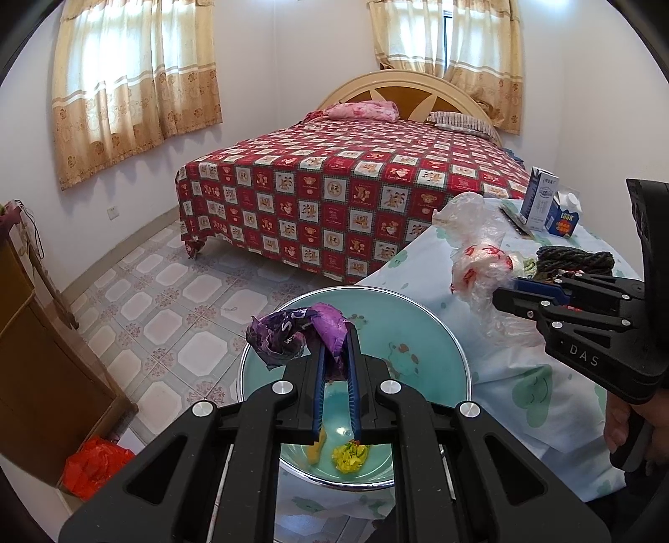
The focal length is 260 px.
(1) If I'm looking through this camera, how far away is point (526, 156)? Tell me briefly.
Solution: Somewhere near 184.5cm.
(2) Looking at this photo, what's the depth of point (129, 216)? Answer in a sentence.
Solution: It's 143.9cm away.
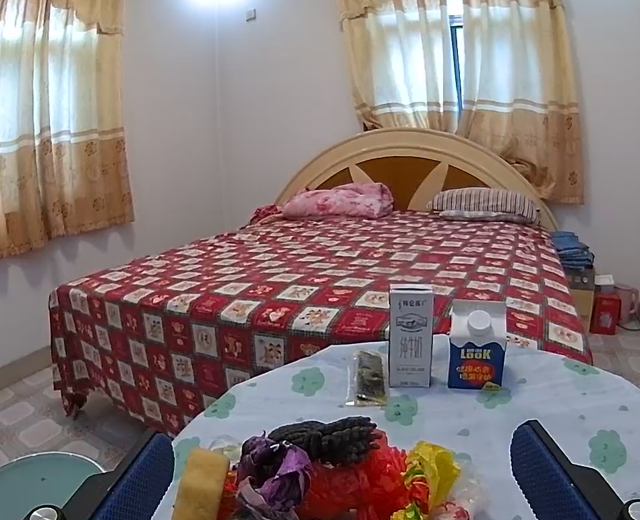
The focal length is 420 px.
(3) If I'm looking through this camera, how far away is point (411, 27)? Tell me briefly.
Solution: Somewhere near 244.9cm.
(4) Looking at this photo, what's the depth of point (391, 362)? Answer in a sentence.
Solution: It's 51.2cm away.
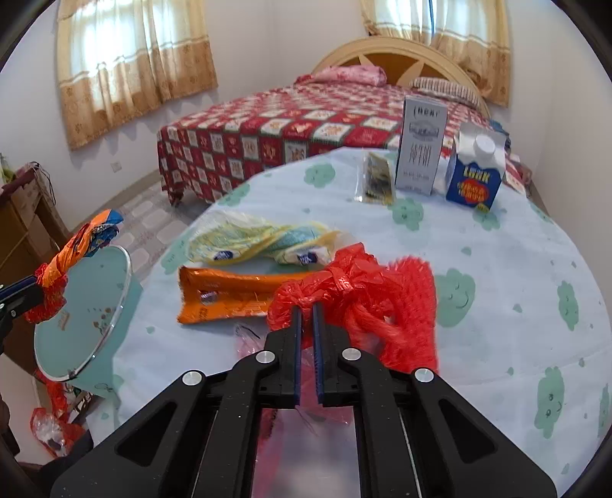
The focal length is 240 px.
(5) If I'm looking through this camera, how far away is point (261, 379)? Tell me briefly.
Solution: Somewhere near 6.9cm.
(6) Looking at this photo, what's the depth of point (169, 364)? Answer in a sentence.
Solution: It's 13.8cm away.
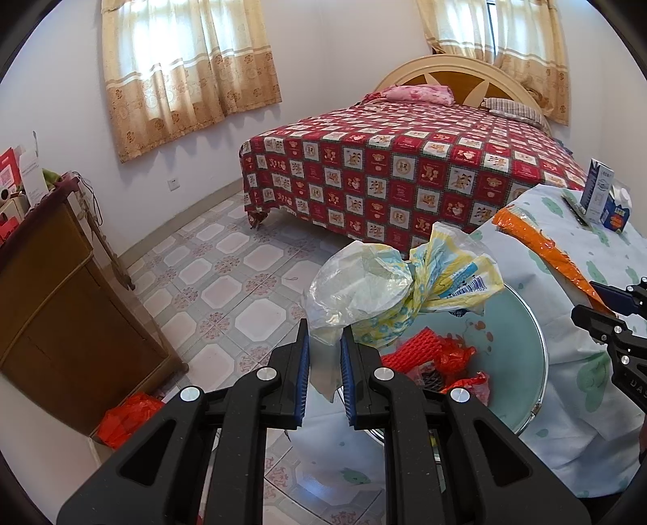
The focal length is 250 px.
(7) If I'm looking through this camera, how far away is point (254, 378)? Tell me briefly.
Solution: Somewhere near 7.1cm.
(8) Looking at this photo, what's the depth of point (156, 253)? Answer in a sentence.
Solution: It's 151.7cm away.
